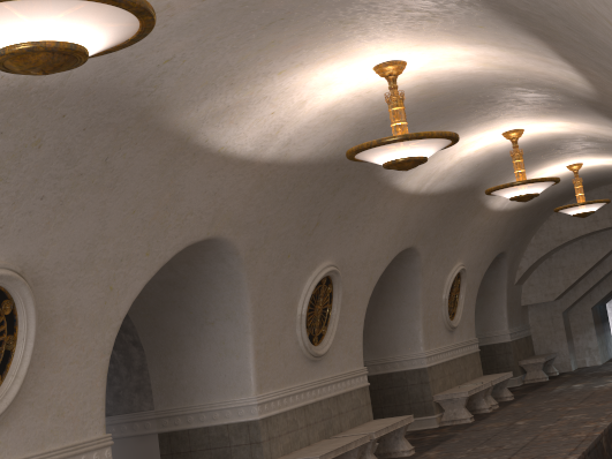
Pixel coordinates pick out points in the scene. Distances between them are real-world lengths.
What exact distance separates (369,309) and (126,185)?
931 centimetres

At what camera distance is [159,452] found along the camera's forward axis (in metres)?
11.9

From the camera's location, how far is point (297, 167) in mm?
10621

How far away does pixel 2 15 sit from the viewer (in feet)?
13.6

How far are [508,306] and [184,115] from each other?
15.6 meters

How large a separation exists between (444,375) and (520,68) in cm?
948

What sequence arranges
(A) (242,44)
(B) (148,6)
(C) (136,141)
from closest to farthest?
1. (B) (148,6)
2. (A) (242,44)
3. (C) (136,141)

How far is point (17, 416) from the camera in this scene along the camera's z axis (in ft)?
26.3

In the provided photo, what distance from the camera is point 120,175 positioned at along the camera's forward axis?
8236mm

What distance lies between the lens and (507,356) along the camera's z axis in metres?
22.3

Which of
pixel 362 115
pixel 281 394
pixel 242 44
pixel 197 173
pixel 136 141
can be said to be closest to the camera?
pixel 242 44

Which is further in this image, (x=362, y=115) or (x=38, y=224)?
(x=362, y=115)

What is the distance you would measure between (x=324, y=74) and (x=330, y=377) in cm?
554

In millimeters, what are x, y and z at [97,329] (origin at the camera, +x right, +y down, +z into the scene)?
(-1735, 826, 8856)

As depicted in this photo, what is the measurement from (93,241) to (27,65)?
4142mm

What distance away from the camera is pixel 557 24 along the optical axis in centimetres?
588

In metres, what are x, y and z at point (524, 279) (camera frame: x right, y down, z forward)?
(5.07, 1.17, 23.48)

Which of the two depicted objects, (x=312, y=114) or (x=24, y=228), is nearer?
(x=24, y=228)

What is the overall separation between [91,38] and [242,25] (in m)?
2.87

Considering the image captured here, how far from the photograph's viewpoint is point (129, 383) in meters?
12.1

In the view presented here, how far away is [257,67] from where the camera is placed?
8085 millimetres

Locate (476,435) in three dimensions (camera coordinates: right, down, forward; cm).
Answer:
(247, 297, 1483)

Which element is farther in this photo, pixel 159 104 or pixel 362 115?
pixel 362 115
